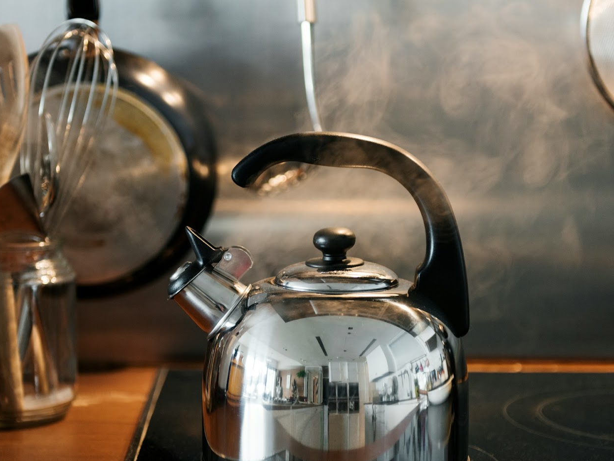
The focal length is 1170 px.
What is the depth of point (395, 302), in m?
0.790
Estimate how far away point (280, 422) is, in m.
0.768
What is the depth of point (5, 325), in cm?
90.8
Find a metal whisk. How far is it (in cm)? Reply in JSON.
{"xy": [66, 112], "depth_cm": 104.2}
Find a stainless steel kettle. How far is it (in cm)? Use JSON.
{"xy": [333, 350], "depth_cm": 76.5}
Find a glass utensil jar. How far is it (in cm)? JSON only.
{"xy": [13, 334], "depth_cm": 91.1}
